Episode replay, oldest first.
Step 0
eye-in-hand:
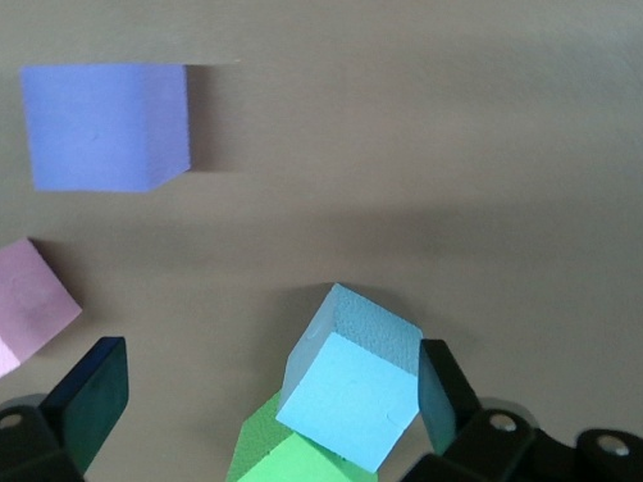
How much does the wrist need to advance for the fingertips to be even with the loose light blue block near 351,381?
~79 mm
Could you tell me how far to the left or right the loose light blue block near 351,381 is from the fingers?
34 mm right
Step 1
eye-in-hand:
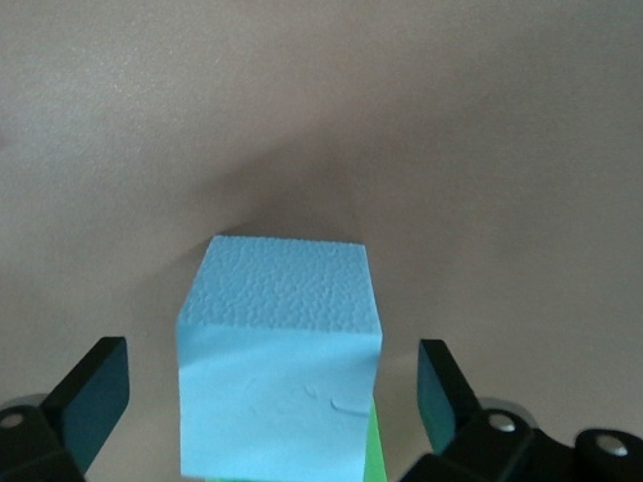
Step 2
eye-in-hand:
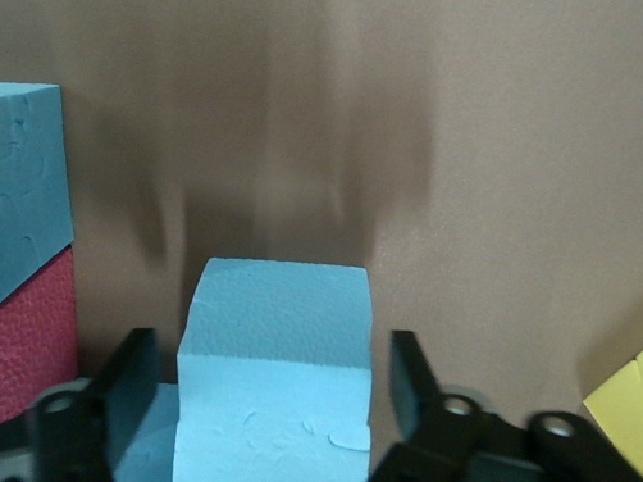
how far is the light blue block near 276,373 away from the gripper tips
~34 mm
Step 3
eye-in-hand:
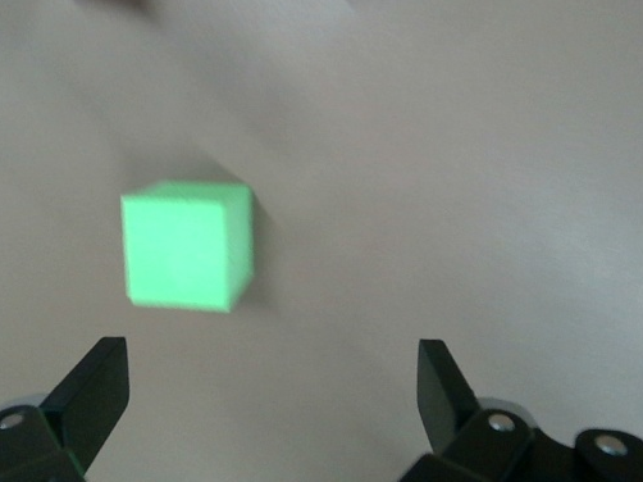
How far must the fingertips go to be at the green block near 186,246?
~131 mm
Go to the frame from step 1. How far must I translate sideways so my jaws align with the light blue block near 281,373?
4 mm right
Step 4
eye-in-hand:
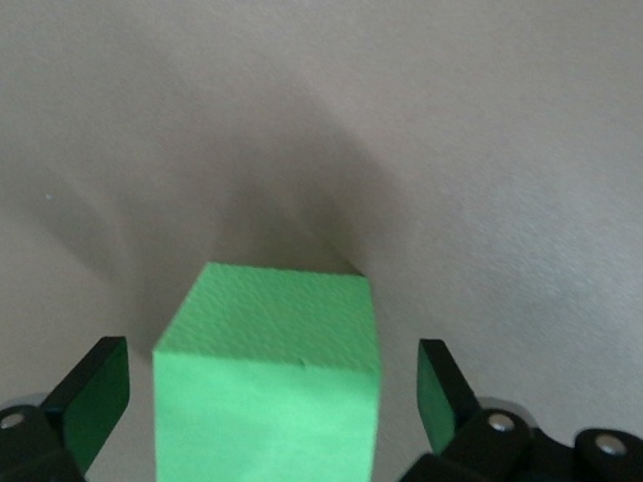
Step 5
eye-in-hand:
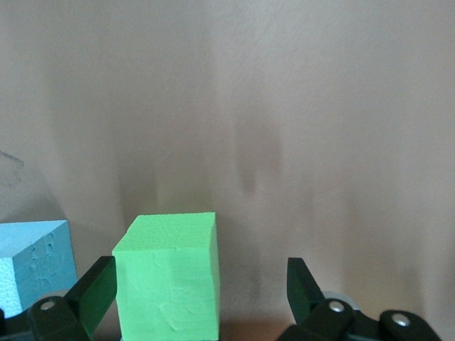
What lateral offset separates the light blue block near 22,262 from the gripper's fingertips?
112 mm left
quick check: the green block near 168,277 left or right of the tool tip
Left
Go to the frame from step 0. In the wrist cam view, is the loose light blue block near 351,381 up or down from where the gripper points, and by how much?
45 mm down
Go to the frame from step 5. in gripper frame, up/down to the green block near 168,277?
3 mm down
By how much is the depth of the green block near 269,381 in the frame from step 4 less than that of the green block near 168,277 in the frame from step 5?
37 mm
